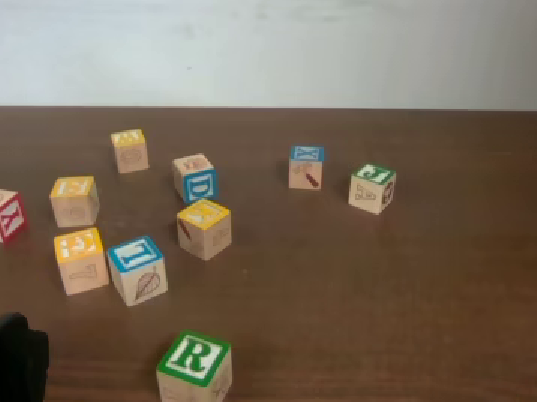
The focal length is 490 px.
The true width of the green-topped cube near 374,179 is 3.8 centimetres.
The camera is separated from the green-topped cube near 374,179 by 42.1 centimetres.
